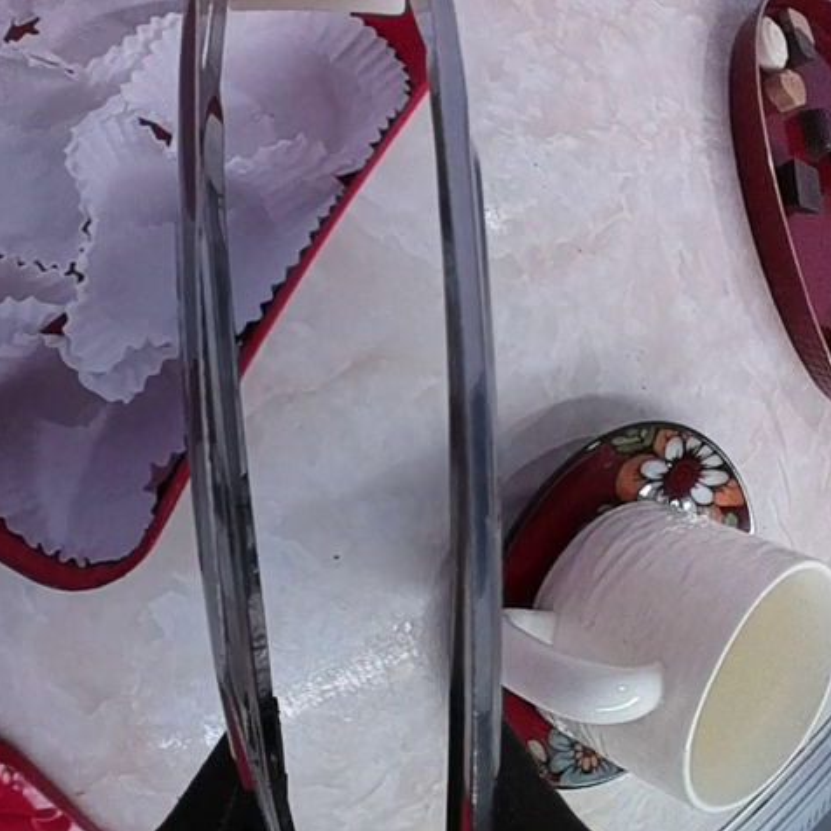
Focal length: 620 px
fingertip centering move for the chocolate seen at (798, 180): Right 9.1 inches / up 3.5 inches
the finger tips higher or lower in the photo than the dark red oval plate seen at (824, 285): Lower
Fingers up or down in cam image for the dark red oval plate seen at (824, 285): Up
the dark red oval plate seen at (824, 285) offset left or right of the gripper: Right 10.8 inches
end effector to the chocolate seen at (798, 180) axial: 8.5 inches
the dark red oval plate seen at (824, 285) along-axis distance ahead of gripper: 8.9 inches
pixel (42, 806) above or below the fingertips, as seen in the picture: Below
